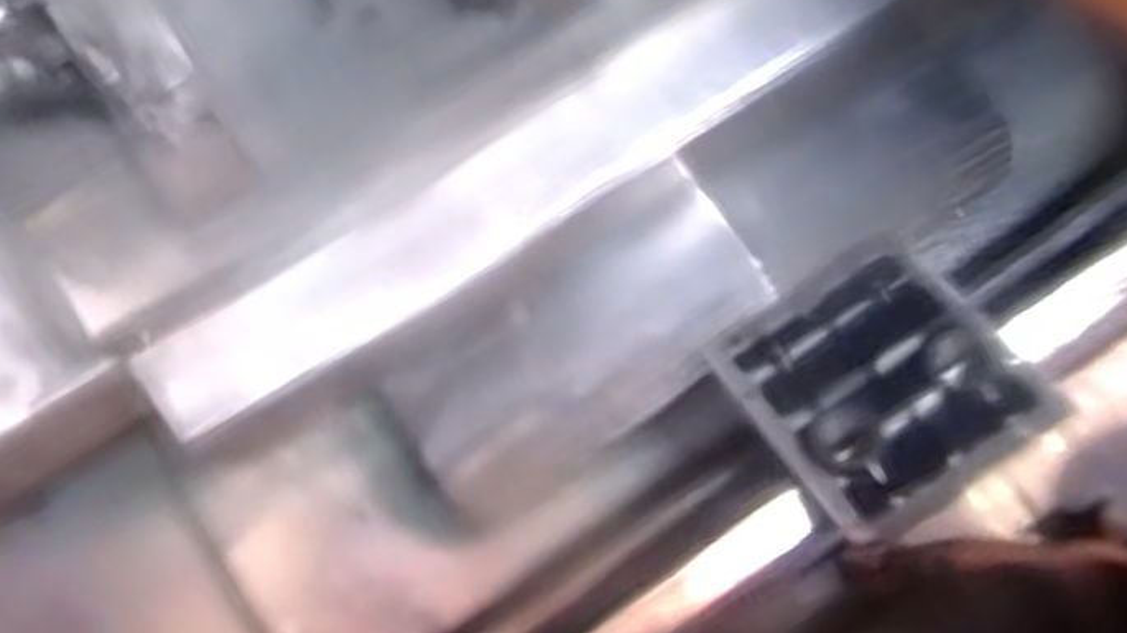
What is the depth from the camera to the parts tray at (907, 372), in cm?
94.7
